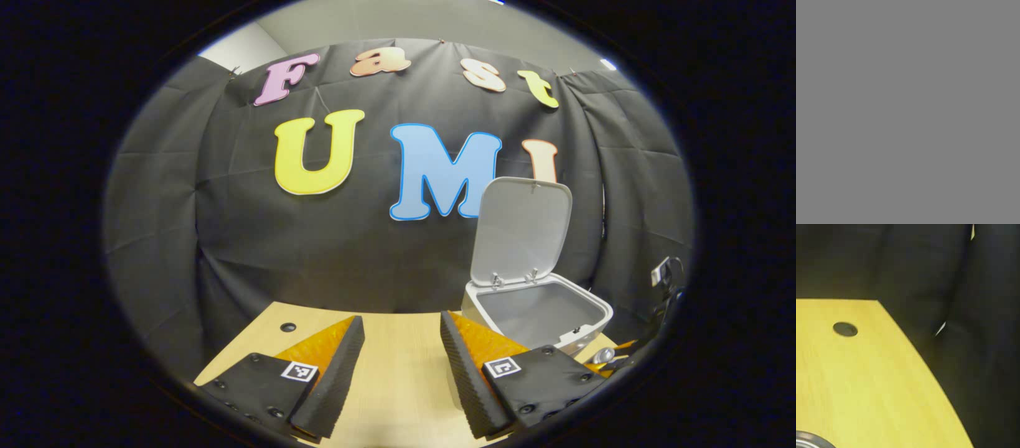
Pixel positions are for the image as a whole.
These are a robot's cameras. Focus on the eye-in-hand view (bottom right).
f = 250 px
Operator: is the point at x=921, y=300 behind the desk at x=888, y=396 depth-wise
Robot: Yes.
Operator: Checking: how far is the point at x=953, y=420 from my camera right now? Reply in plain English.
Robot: I'd say 38.2cm.
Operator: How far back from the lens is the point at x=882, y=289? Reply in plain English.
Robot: I'd estimate 63.8cm.
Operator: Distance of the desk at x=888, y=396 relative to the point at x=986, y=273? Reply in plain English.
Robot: Just about 48.0cm.
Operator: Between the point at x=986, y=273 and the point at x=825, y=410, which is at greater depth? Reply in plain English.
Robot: The point at x=986, y=273 is the more distant one.
